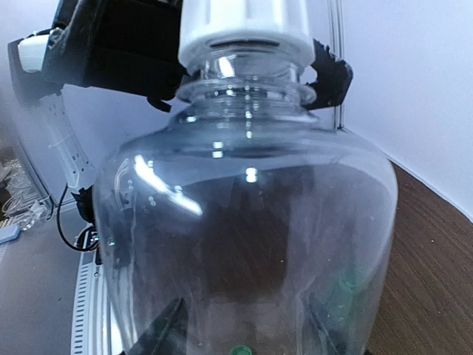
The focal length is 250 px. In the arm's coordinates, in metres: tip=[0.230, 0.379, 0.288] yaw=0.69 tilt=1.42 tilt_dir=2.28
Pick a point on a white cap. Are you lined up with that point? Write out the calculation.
White cap: at (248, 25)
Spot straight below the gripper: below the picture
Error right in the picture ≈ 0.014 m
Error up in the picture ≈ 0.003 m
Picture right, in the arm's axes = (cos(yaw), sin(yaw)) = (cos(0.69), sin(0.69)) = (0.771, 0.637)
Picture up, in the arm's axes = (-sin(yaw), cos(yaw)) = (-0.637, 0.771)
Move = error right × picture right + error up × picture up = 0.014 × (0.771, 0.637) + 0.003 × (-0.637, 0.771) = (0.009, 0.011) m
Goal = tip + move = (0.230, 0.379) + (0.009, 0.011) = (0.239, 0.390) m
Length of the move = √(0.009² + 0.011²) = 0.014 m
Lined up (within 0.02 m)? 0.014 < 0.02, so yes
